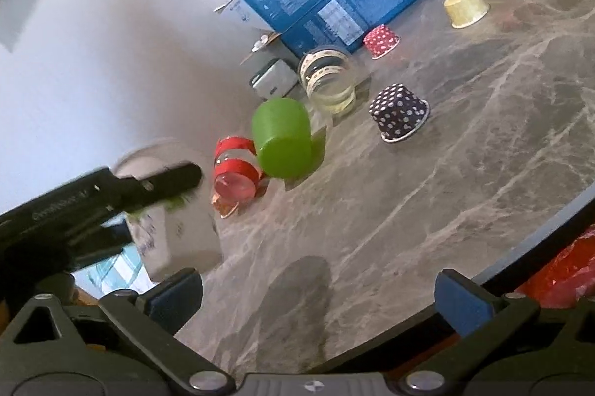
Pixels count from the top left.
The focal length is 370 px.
Test: the green plastic cup width greater than 0.028 metres? Format: JSON
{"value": true}
Let me know the depth of the green plastic cup. (in m) Format: JSON
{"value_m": 0.382}
